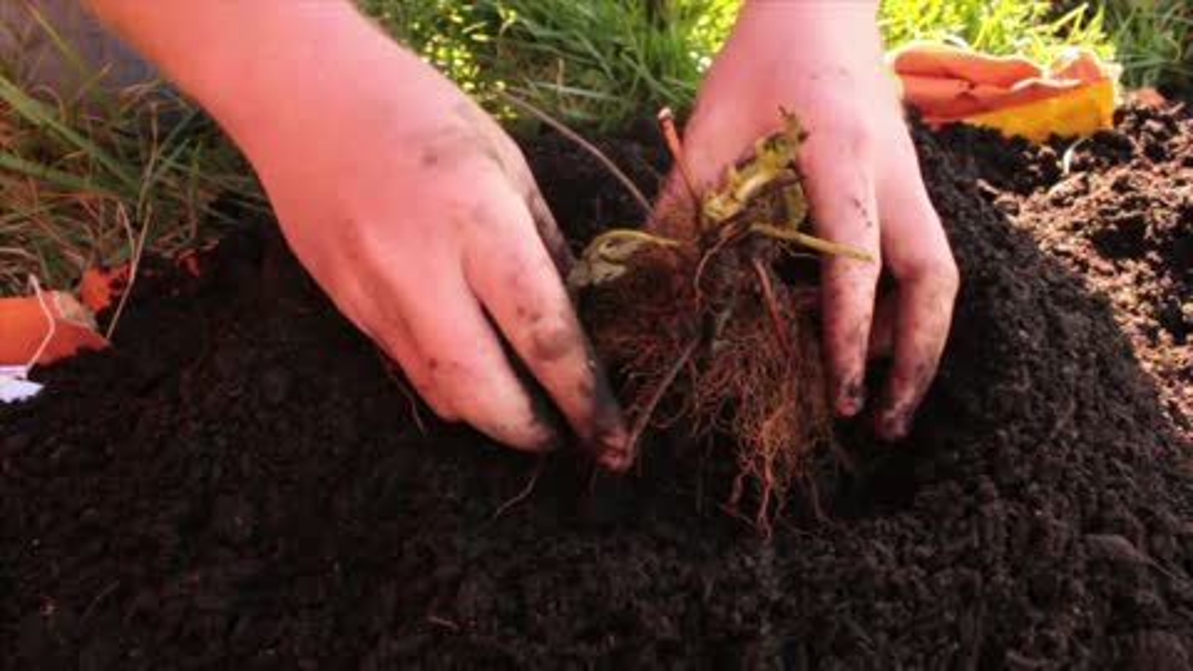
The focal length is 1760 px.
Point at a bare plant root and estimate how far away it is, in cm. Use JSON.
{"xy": [719, 324], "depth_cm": 70.9}
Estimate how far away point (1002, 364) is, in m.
0.765
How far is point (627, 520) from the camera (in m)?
0.738
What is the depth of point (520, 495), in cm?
72.5
